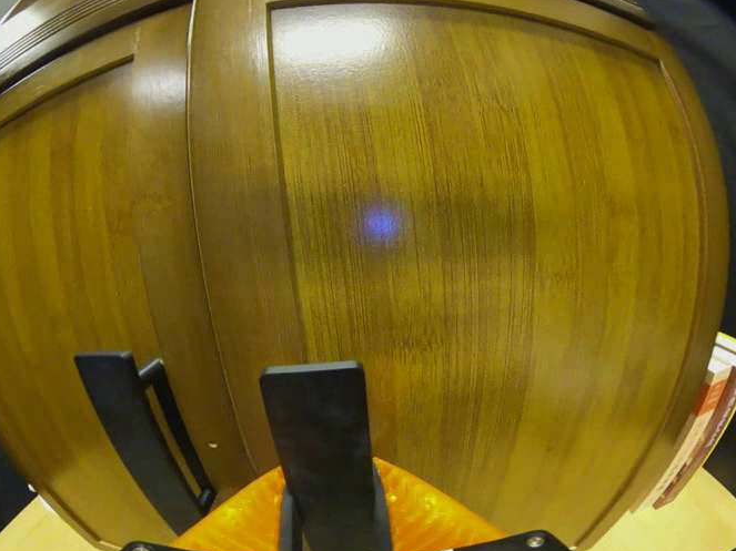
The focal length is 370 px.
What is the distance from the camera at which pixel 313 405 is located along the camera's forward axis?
3.70 inches

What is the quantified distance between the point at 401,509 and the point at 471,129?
15.9 cm

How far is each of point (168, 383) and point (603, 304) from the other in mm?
213

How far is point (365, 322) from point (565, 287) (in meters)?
0.091

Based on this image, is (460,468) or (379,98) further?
(460,468)

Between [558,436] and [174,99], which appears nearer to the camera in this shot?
[174,99]

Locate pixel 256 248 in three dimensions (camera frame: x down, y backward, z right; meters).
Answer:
(-0.012, -0.134, -0.043)

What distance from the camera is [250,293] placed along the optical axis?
138mm

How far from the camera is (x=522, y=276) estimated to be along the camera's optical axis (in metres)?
0.140

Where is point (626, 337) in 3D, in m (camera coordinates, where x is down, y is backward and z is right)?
(0.033, -0.148, 0.138)

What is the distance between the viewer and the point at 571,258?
139 mm

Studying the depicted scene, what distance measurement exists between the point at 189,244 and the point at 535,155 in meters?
0.150

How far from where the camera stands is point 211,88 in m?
0.119

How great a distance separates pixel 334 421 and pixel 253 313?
66 millimetres

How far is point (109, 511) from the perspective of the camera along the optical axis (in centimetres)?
18.2

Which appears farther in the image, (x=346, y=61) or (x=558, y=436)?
(x=558, y=436)

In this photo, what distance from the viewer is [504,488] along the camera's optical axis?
6.55 inches

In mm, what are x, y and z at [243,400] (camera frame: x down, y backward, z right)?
(66, -148, -57)

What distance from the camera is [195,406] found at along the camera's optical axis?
14.5 centimetres

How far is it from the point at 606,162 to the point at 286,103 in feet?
0.473

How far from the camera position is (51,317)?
0.463ft
